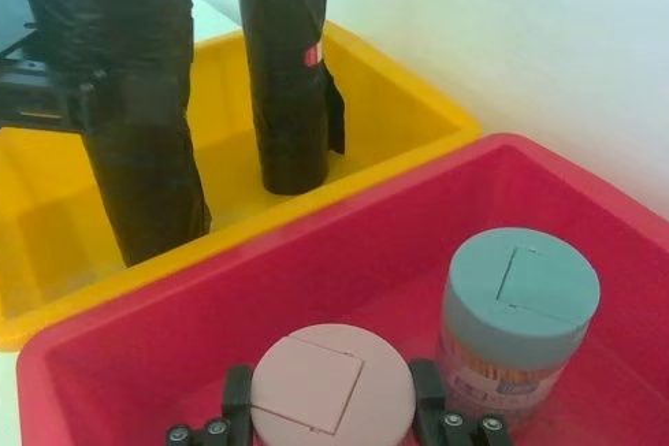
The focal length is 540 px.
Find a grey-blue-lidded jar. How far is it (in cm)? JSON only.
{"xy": [521, 292], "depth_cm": 17.6}
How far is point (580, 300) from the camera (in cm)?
17.1
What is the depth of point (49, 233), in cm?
32.9
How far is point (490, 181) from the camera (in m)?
0.26
